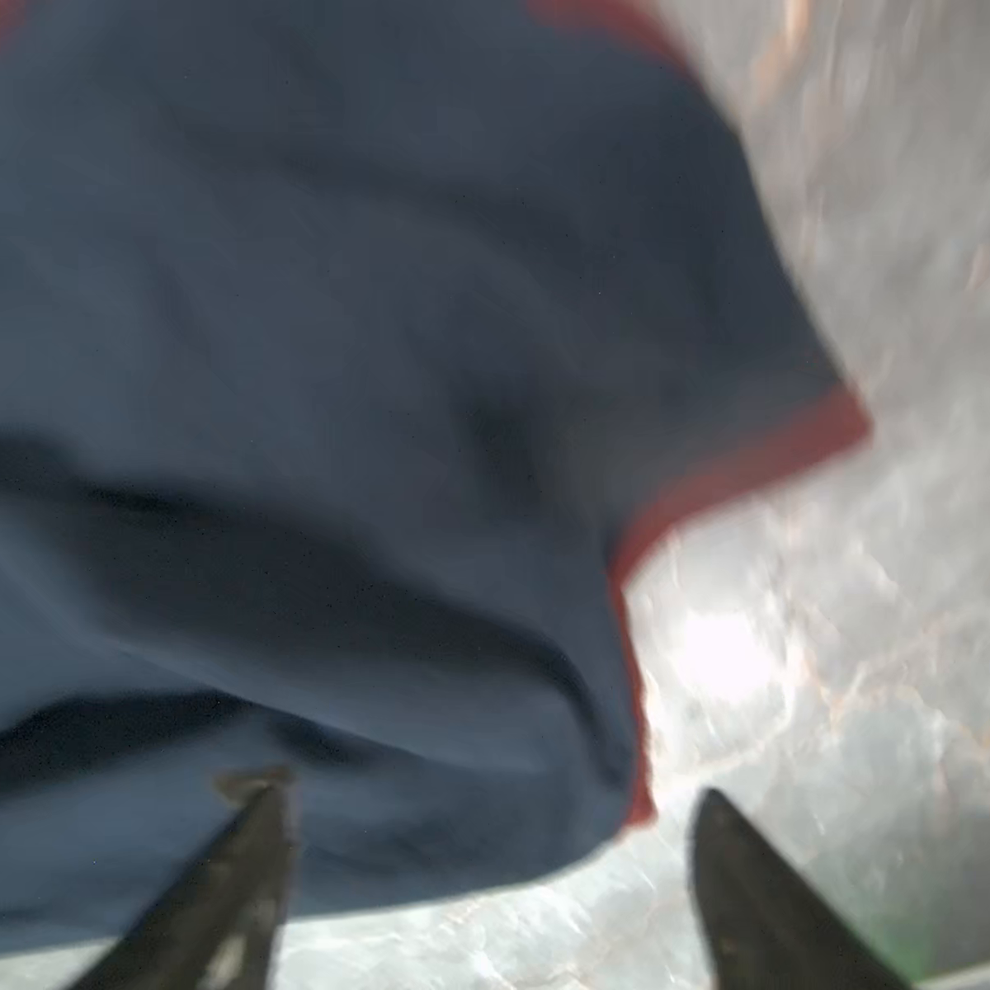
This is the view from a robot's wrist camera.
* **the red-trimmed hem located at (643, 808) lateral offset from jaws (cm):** right 5
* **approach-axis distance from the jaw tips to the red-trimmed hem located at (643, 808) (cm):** 7
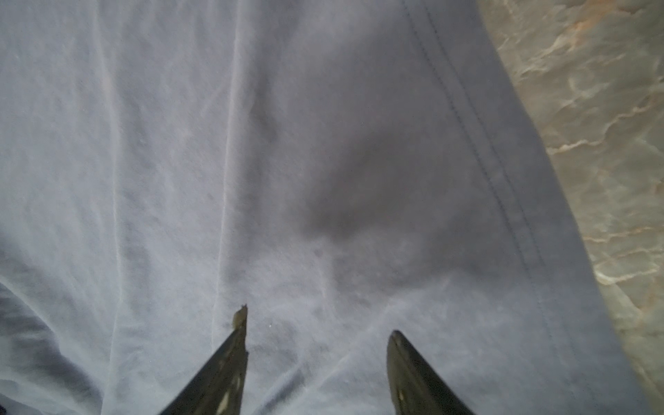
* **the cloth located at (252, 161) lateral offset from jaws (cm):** left 4
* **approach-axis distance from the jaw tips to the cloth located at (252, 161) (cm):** 7
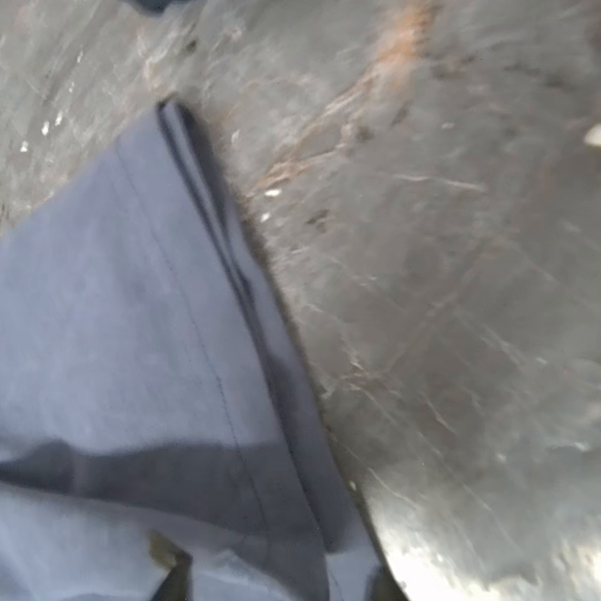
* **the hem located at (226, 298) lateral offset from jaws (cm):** left 2
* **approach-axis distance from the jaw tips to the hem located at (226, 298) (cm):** 7
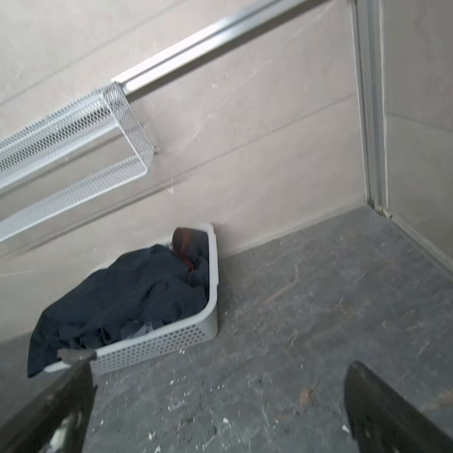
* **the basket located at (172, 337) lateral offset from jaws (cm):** left 8
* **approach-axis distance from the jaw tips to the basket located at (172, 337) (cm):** 25
